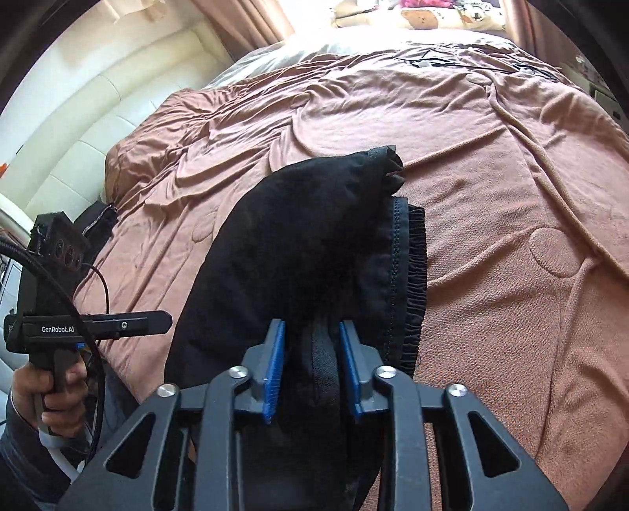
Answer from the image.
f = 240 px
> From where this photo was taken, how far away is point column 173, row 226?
36.2 cm
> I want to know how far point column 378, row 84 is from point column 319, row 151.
23.0 cm
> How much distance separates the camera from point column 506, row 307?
13.4 cm
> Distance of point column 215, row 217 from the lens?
32.3 cm
